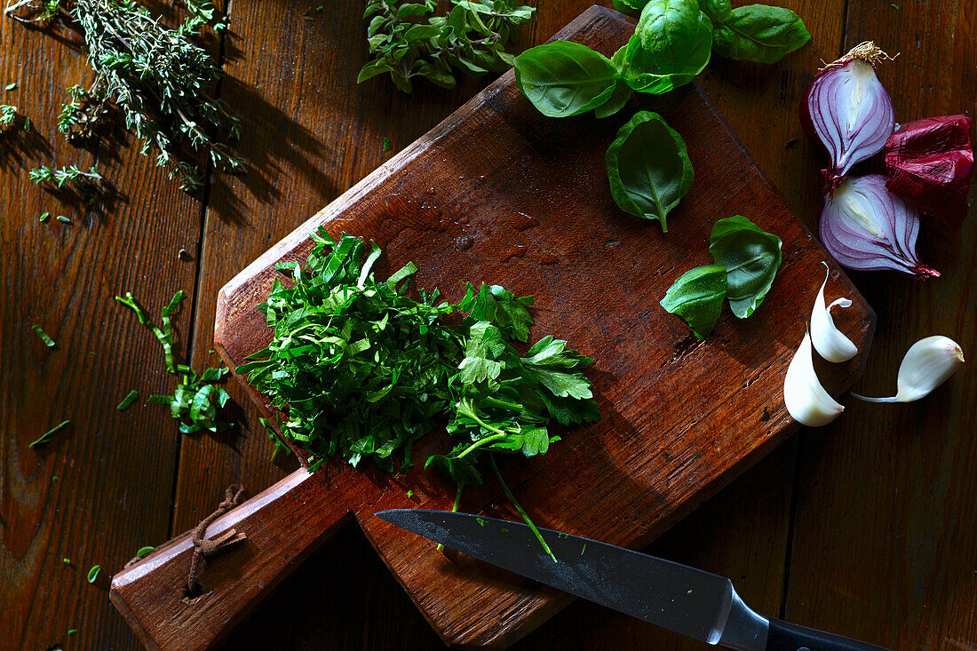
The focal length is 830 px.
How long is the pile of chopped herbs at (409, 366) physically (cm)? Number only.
13.9
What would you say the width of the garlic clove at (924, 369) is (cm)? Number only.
2.1
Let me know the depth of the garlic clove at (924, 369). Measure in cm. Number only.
37.1
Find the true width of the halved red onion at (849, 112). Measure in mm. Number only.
42
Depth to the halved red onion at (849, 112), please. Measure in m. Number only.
0.371
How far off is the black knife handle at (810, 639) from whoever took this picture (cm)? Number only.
32.8
